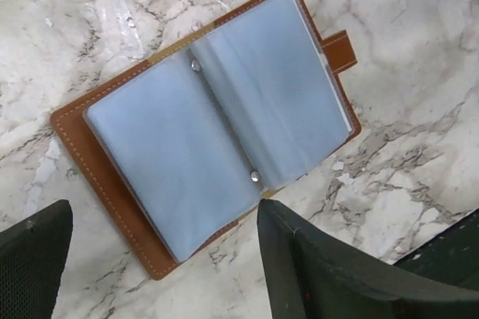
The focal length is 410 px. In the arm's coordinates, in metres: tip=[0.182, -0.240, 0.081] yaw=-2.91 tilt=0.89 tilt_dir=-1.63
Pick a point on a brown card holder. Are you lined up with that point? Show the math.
Brown card holder: at (96, 166)
Going straight down, the gripper lands at: (130, 190)
Offset right in the image ≈ -0.016 m
Offset up in the image ≈ 0.012 m
Image right, in the arm's axes = (cos(yaw), sin(yaw)) = (cos(-2.91), sin(-2.91)) = (-0.973, -0.230)
Image up, in the arm's axes = (-sin(yaw), cos(yaw)) = (0.230, -0.973)
Move = offset right * image right + offset up * image up = -0.016 * (-0.973, -0.230) + 0.012 * (0.230, -0.973) = (0.018, -0.008) m
New position = tip + move = (0.182, -0.240) + (0.018, -0.008) = (0.200, -0.248) m
Length of the move = sqrt(0.018^2 + (-0.008)^2) = 0.01970 m
Lined up (within 0.02 m)? 0.01970 < 0.02, so yes
